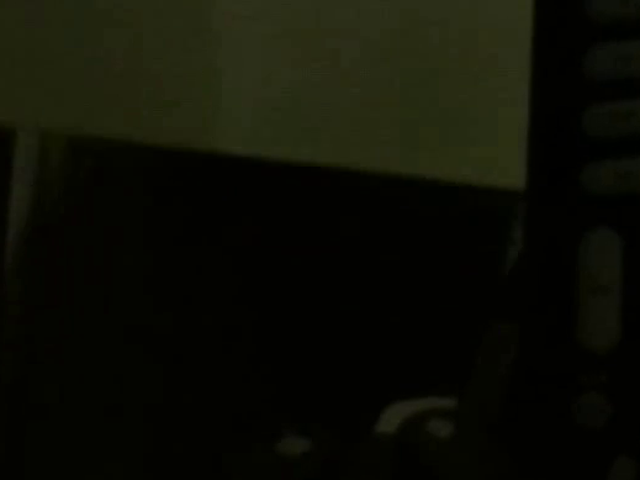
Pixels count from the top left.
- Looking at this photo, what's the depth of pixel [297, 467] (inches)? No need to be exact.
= 4
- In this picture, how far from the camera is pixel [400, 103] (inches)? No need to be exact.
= 9
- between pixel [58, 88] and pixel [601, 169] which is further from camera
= pixel [58, 88]
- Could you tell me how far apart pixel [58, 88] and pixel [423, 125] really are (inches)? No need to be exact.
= 3
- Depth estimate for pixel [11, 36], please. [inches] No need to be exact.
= 8
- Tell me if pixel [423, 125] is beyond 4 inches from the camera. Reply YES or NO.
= YES.
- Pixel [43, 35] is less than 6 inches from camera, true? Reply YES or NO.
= NO.
